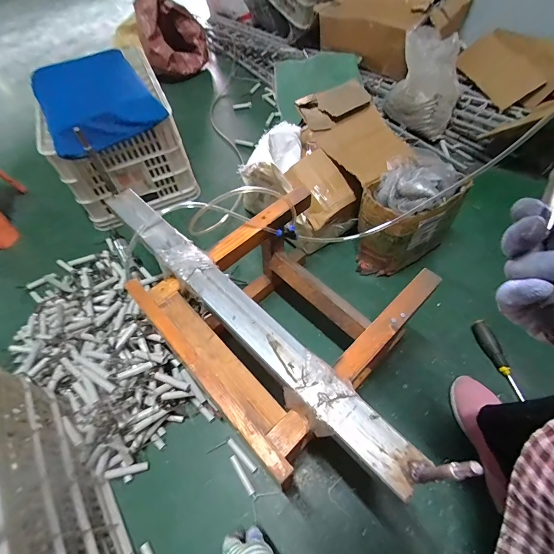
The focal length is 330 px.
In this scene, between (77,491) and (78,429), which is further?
(78,429)

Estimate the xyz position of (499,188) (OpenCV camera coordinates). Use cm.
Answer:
(61.1, -24.4, 91.5)

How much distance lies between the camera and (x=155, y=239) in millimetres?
600

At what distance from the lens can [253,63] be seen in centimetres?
154.2

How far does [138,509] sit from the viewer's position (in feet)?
2.052

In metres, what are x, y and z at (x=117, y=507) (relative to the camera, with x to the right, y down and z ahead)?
(-0.305, 0.441, 0.630)

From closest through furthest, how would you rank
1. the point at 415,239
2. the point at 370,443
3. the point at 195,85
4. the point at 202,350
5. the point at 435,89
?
the point at 370,443 → the point at 202,350 → the point at 415,239 → the point at 435,89 → the point at 195,85

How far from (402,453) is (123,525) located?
552 millimetres

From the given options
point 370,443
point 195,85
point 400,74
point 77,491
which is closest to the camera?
point 370,443

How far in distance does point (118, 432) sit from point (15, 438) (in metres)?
0.168

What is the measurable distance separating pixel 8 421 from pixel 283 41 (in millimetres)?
1700

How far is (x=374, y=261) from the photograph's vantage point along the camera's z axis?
2.828ft

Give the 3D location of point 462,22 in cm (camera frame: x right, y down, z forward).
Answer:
(67.9, -93.2, 122.0)

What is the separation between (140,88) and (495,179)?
3.293ft

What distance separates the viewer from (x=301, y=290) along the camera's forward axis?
72.6cm

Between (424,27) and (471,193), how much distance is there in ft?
2.127

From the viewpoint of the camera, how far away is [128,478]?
652mm

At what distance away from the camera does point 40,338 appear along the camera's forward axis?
2.622 ft

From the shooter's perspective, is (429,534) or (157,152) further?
(157,152)

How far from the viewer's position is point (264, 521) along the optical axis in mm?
604

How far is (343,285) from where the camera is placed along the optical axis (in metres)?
0.903

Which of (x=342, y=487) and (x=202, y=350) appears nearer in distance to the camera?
(x=202, y=350)

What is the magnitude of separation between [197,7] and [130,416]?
7.651 feet
